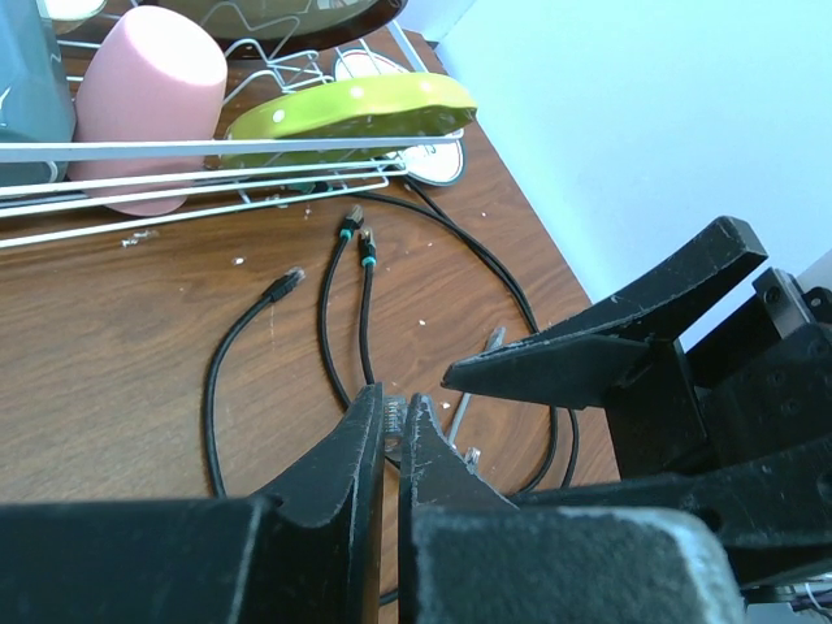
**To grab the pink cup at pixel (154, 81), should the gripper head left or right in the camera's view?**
Left.

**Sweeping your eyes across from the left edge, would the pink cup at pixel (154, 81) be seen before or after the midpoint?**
Before.

